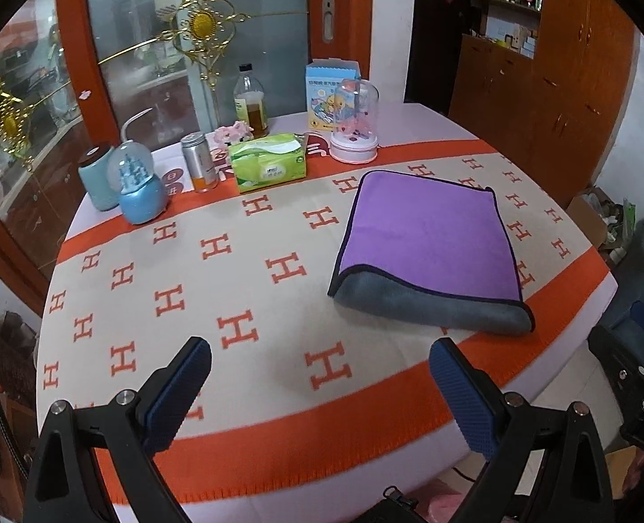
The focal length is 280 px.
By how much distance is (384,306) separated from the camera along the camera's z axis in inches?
12.62

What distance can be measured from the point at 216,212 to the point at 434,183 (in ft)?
1.379

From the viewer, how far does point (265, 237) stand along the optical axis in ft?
1.367

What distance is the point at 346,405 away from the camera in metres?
0.264

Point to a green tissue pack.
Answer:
(270, 162)

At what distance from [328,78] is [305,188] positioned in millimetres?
305

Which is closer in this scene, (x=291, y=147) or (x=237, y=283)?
(x=237, y=283)

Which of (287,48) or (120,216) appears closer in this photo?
(120,216)

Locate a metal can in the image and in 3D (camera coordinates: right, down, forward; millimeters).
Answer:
[198, 162], at (-228, -184, 453)

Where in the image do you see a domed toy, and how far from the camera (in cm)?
(355, 127), 51.0 cm

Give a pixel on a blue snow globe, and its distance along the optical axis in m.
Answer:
(140, 189), 0.403 m

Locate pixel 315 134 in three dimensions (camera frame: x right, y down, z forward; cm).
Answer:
(-1.5, -32.2, 64.5)

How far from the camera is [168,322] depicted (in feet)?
1.053

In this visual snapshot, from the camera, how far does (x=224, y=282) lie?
0.363 meters

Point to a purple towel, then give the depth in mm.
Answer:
(431, 238), 410 mm

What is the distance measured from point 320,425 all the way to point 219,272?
9.65 inches

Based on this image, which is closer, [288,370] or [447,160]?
[288,370]

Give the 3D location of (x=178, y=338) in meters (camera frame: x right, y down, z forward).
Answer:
(-0.183, 0.098, 0.309)

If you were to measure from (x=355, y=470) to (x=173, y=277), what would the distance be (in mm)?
351

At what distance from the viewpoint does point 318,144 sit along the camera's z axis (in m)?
0.608

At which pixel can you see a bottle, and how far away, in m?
(252, 104), 0.562 m

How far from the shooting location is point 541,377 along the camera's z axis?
0.263 metres

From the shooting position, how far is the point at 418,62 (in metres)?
2.391
